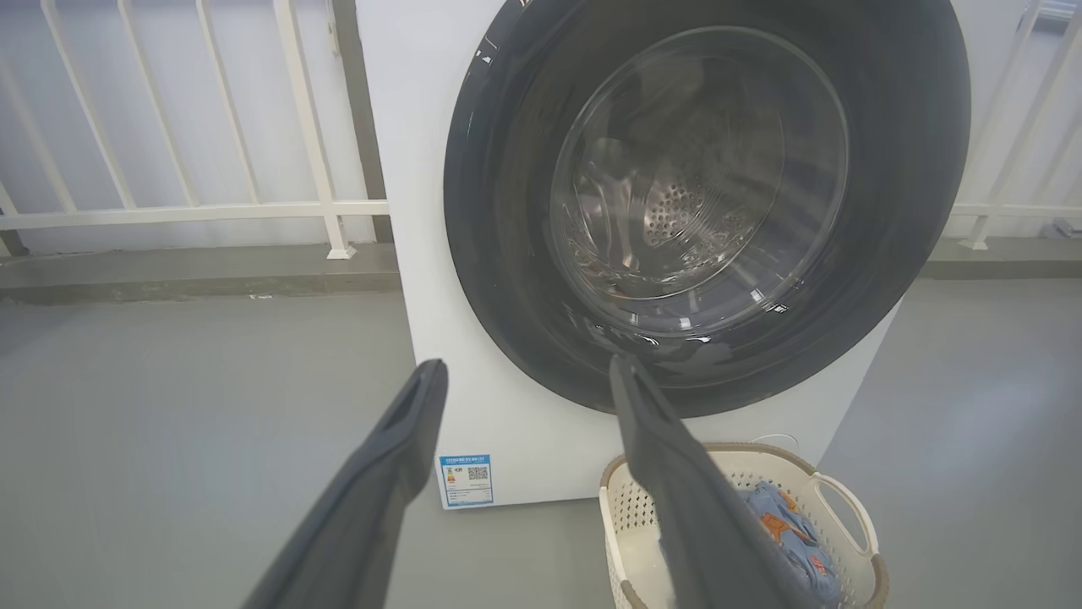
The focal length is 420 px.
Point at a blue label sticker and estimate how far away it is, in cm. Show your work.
Location: (467, 468)
Edge pixels: (443, 482), (491, 478)
Apparent span = √((491 − 443)² + (482 − 478)²) = 48 px
Real span ≈ 6.2 cm
Depth = focal length × real span ÷ apparent span = 420 × 6.2 ÷ 48 = 54.2 cm
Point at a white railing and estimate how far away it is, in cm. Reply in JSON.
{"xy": [325, 208], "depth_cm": 108.7}
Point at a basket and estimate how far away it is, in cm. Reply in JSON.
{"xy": [749, 462], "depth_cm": 55.8}
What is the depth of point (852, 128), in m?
0.36
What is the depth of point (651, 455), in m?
0.08
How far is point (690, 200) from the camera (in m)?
0.45
